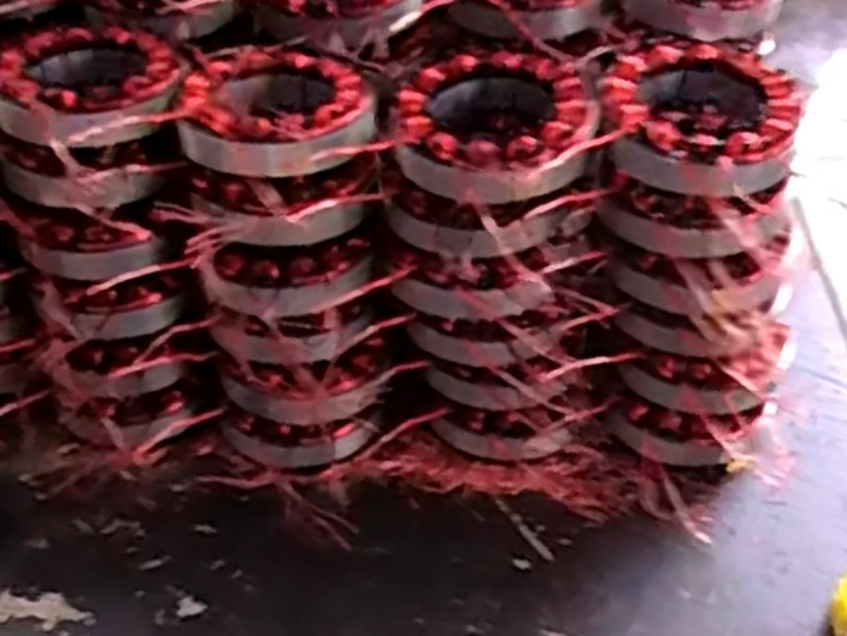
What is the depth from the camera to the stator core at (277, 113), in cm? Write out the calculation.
Edges: (176, 113), (377, 113)
Actual size parallel to the image plane ≈ 9.2 cm
Apparent size = 377 - 176 = 201 px
Focal length ≈ 1030 px
Distance from the camera = focal length * actual size / apparent size = 1030 * 9.2 / 201 = 47.1 cm
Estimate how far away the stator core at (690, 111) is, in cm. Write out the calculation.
Edges: (602, 112), (803, 112)
Actual size parallel to the image plane ≈ 8.8 cm
Apparent size = 803 - 602 = 201 px
Distance from the camera = focal length * actual size / apparent size = 1030 * 8.8 / 201 = 45.1 cm
